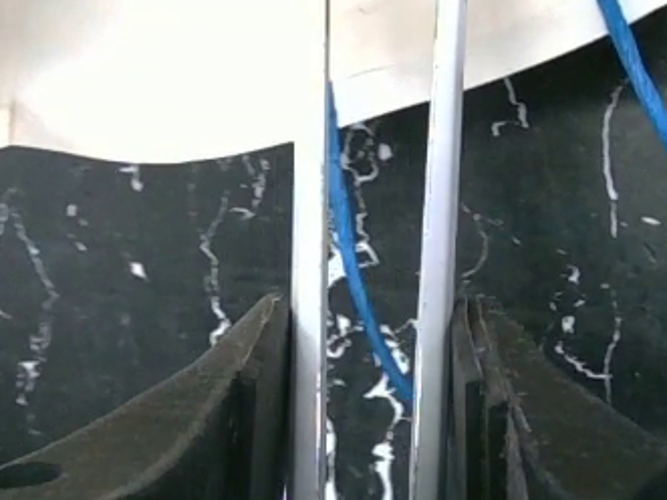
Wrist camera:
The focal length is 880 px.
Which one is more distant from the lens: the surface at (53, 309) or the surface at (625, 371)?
the surface at (53, 309)

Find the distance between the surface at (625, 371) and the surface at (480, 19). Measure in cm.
10.2 cm

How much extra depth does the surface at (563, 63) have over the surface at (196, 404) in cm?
13.6 cm

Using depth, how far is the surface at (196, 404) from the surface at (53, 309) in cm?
23.8 cm

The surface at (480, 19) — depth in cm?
20.3 cm

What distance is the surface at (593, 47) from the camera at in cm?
22.9 cm

